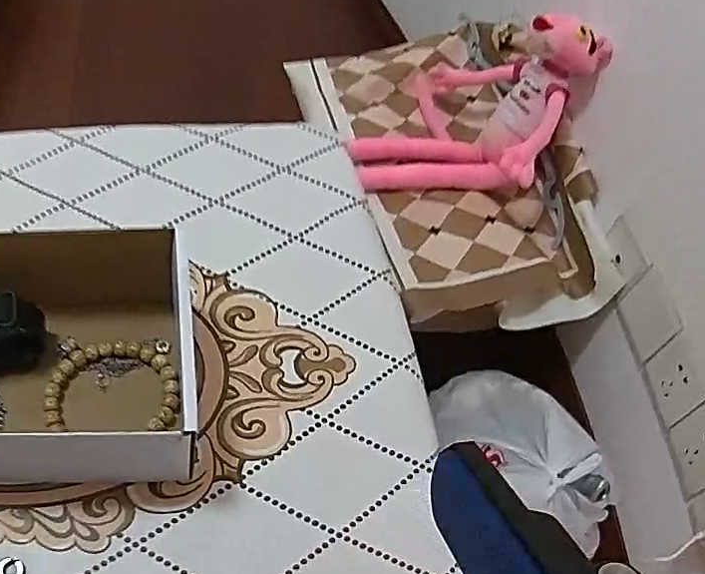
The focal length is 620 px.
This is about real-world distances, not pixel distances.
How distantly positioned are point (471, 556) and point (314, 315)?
0.301 meters

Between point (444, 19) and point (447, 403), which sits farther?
point (444, 19)

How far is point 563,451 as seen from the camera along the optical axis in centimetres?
69.9

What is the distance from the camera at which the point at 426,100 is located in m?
0.905

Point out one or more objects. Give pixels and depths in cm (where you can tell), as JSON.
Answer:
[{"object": "wooden bead bracelet", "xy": [112, 386]}, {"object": "pink plush toy", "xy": [531, 103], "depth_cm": 78.3}, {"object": "white plastic bag", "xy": [526, 446], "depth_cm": 71.0}]

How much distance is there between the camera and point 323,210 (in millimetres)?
453

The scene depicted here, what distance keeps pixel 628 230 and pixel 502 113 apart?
23.5 centimetres

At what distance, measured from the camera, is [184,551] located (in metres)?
0.291

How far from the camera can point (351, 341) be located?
0.391 metres

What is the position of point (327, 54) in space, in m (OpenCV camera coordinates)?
(-0.041, -0.554, 1.407)

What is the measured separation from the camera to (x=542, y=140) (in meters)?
0.736

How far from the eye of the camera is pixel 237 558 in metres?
0.295

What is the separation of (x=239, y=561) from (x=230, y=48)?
128.4cm

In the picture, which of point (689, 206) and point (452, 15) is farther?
point (452, 15)

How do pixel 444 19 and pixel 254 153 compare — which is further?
pixel 444 19

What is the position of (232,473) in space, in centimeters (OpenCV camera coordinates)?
(-6.2, 10.3, 32.2)

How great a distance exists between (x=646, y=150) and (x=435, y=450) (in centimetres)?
53.7

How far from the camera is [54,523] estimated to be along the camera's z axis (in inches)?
10.99
